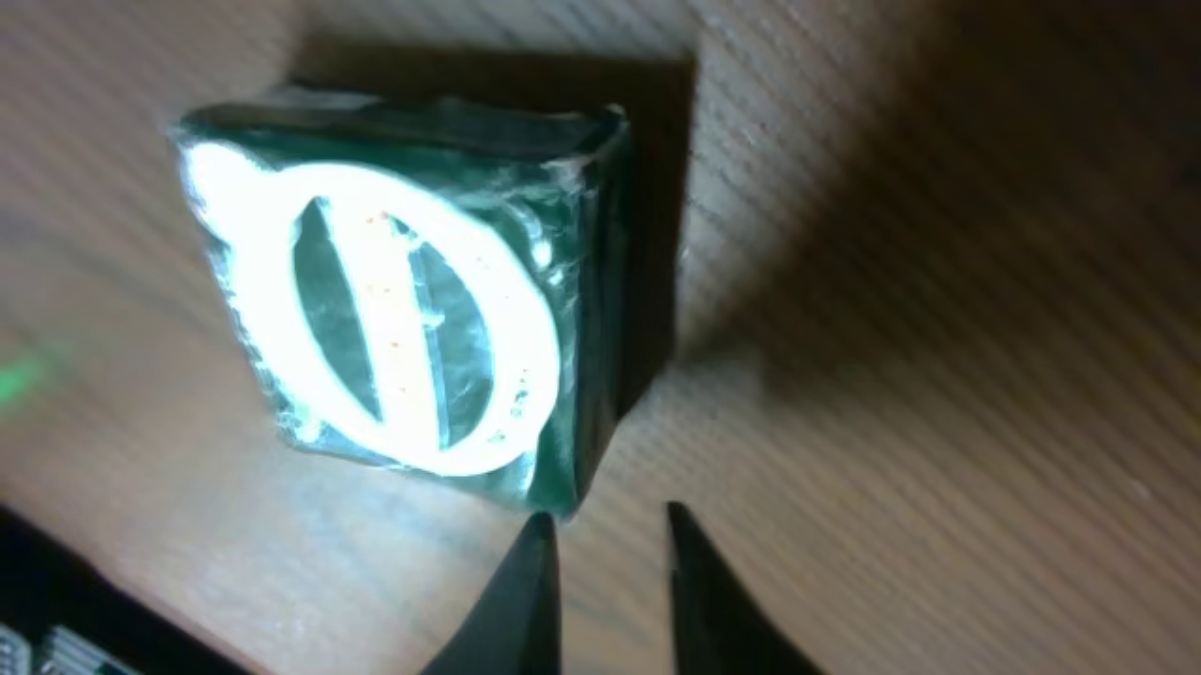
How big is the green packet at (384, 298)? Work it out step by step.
True size: about 6.4 cm
Opposite edges: (222, 289), (619, 313)
Size in the image = sqrt((619 - 222)^2 + (313 - 289)^2) = 398 px
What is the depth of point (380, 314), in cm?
9.1
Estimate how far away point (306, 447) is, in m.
0.114
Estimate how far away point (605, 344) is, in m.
0.095
